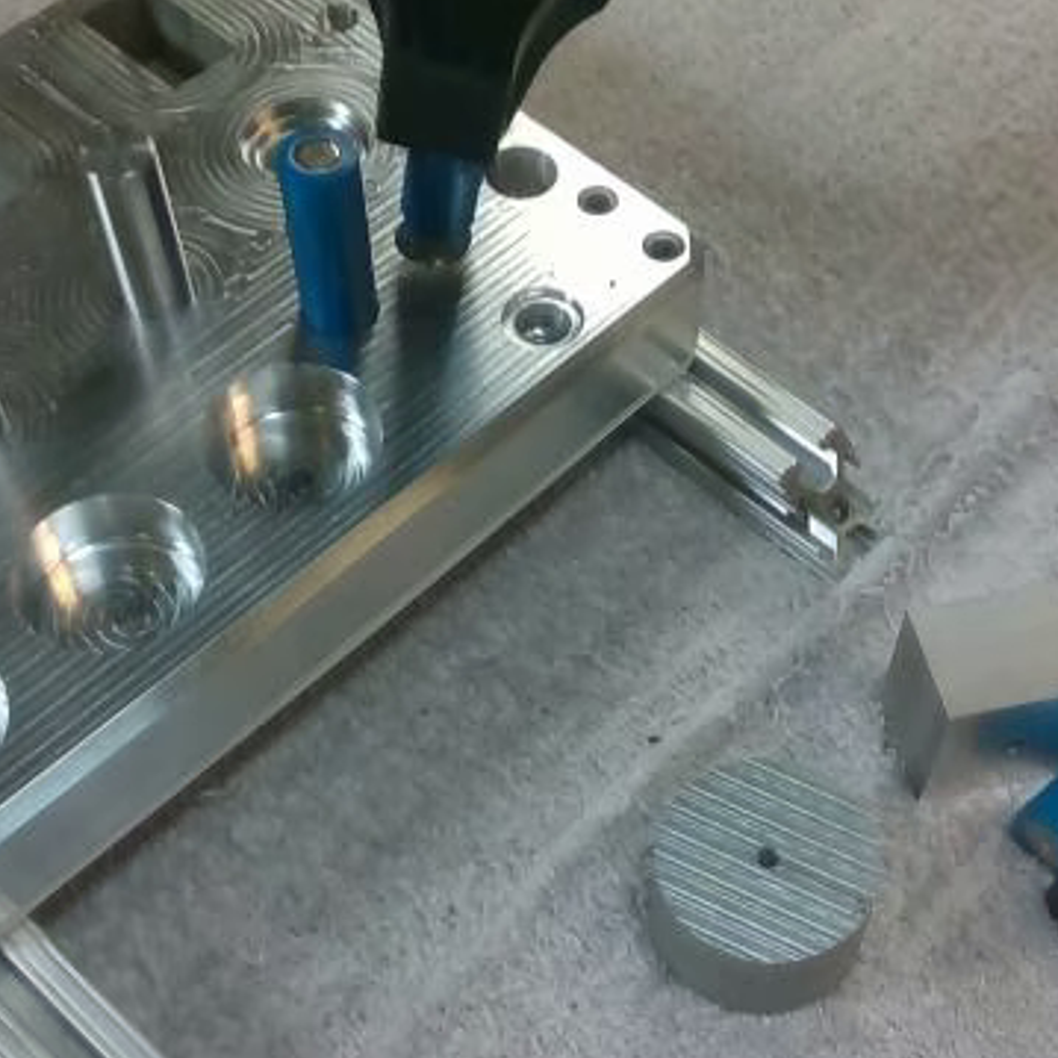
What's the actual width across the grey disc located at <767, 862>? 5 cm
